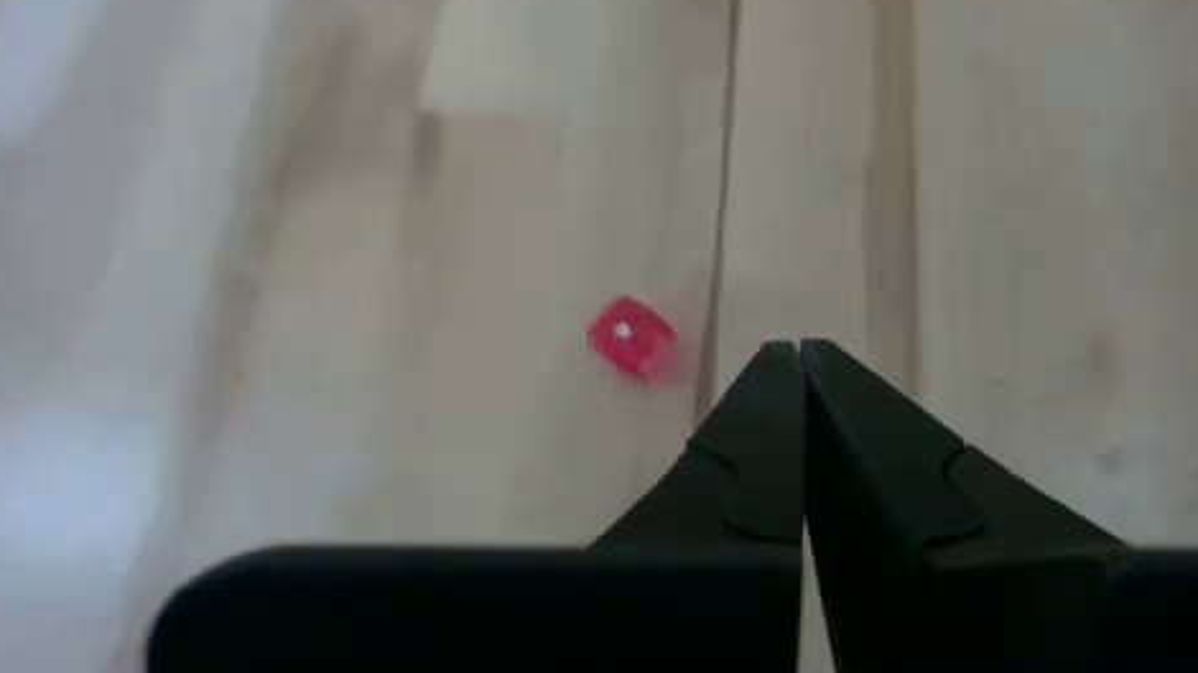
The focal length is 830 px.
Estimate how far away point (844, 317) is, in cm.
17.7
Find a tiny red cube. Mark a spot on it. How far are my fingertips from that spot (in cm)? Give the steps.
Where the fingertips would meet: pixel (802, 371), depth ≈ 11.0 cm
Tiny red cube: pixel (630, 332), depth ≈ 18.0 cm
Forward = object depth - fingertip depth = 18.0 - 11.0 = 7.0 cm
Right of the fingertips ≈ -3.1 cm
Down from the fingertips ≈ 0.4 cm
Straight-line distance = √(forward² + right² + down²) = √(7.0² + (-3.1)² + 0.4²) = 7.7 cm
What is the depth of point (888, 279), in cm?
17.9
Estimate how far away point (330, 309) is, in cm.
20.5
